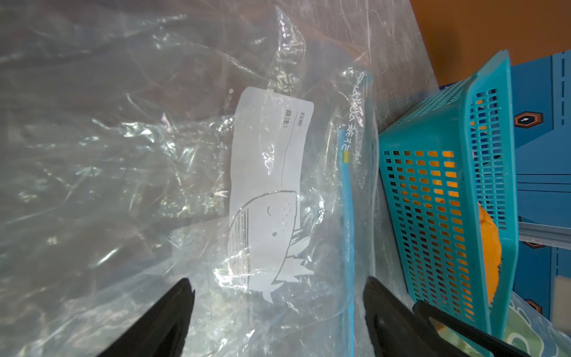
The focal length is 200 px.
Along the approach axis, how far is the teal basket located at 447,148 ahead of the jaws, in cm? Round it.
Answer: In the pointing direction, the distance still to close between the jaws and the teal basket located at 447,148 is 12 cm.
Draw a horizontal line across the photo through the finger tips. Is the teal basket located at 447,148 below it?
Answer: No.
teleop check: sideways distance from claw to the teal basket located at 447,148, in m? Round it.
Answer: Compared with the fingertips, the teal basket located at 447,148 sits off to the side by 0.16 m to the right.
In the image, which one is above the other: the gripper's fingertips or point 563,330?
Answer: The gripper's fingertips appear above point 563,330 in the image.
